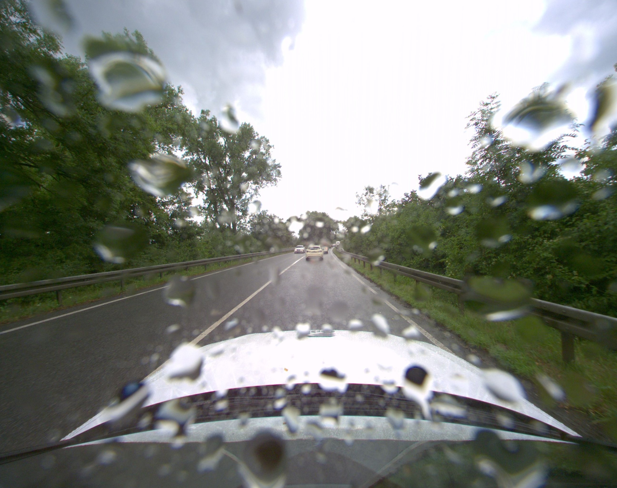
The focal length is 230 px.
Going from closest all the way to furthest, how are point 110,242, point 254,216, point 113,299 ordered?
point 113,299 < point 110,242 < point 254,216

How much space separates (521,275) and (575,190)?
84.3 inches

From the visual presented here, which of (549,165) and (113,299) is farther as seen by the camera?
(113,299)

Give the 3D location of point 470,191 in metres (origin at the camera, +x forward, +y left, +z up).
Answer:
(7.16, -4.89, 1.57)

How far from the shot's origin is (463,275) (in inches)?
272

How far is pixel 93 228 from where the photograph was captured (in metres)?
11.8

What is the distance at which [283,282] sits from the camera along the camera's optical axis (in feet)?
30.7

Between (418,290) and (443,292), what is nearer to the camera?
(443,292)

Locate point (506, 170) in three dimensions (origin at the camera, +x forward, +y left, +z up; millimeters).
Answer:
(5698, -4783, 1765)

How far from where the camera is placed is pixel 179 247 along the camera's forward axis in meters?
16.6

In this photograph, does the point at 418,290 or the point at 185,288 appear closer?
the point at 418,290

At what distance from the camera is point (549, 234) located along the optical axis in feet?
16.2

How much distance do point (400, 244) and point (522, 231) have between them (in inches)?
213

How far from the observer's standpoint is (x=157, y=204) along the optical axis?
16954 mm

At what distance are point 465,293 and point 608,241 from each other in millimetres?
2422

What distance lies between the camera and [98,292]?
8139mm

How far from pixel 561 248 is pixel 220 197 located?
4374cm

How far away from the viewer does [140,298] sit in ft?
22.6

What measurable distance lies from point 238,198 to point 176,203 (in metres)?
21.9

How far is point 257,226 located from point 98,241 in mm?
36111

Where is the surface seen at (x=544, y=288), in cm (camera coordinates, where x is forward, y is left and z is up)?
(496, -498, -97)

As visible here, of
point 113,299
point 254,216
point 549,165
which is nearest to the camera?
point 549,165

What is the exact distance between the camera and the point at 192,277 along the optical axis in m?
11.5
